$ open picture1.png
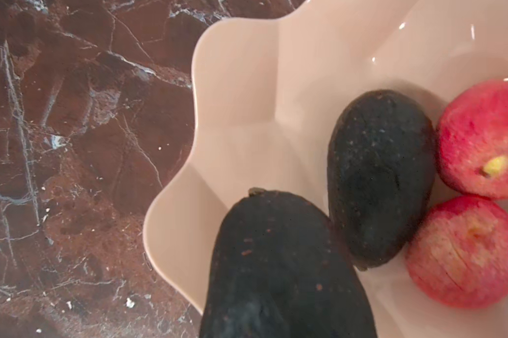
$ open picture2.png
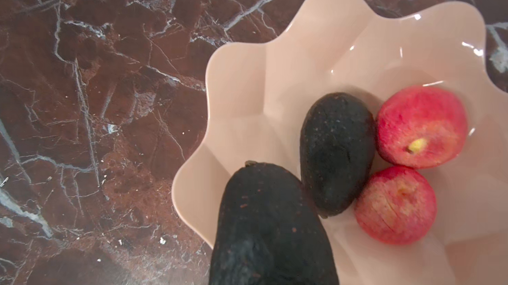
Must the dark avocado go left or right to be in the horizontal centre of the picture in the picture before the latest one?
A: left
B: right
A
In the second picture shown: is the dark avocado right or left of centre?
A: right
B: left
A
